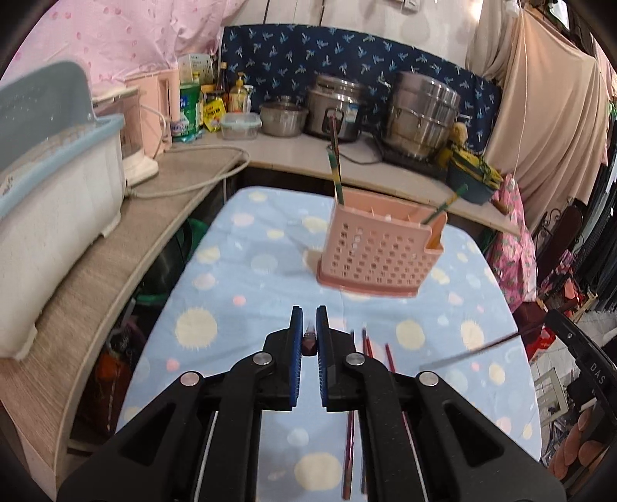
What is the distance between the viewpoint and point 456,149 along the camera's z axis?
0.726 meters

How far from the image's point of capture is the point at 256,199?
549mm

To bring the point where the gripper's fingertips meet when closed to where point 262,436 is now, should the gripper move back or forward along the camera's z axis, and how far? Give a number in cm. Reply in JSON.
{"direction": "forward", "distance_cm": 7.2}

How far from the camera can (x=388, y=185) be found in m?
0.654

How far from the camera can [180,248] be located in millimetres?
607

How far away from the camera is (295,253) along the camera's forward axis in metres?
0.431

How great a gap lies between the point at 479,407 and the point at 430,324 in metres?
0.175

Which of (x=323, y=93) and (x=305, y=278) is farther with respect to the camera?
(x=323, y=93)

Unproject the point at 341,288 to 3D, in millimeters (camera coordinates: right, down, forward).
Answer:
(52, 62, 382)

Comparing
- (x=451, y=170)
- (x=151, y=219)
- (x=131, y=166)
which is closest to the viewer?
(x=151, y=219)

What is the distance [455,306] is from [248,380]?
443 millimetres

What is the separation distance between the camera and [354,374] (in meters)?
0.069

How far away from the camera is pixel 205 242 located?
16.29 inches

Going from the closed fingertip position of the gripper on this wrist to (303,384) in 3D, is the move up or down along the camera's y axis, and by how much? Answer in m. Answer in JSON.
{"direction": "down", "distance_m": 0.131}

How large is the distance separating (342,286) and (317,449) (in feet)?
0.827

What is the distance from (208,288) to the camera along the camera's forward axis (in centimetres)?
34.1

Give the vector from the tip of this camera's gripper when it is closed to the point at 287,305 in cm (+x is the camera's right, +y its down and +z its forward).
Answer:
(-3.3, 4.7, 21.4)

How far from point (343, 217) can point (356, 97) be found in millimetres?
726

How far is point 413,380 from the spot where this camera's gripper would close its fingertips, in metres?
0.075

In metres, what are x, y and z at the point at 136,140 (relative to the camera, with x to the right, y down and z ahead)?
(-0.440, -0.279, 0.437)

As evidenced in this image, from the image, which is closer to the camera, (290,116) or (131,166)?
(131,166)

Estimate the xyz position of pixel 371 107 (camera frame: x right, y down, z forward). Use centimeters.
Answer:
(30.8, -70.5, 98.9)

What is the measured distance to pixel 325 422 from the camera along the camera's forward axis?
0.742ft

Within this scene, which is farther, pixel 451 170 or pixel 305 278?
pixel 451 170

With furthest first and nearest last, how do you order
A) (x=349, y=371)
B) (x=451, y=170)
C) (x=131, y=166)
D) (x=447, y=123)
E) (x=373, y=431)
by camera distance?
(x=451, y=170) → (x=447, y=123) → (x=131, y=166) → (x=349, y=371) → (x=373, y=431)

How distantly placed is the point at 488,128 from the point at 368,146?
68.5cm

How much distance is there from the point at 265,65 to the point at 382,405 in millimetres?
1286
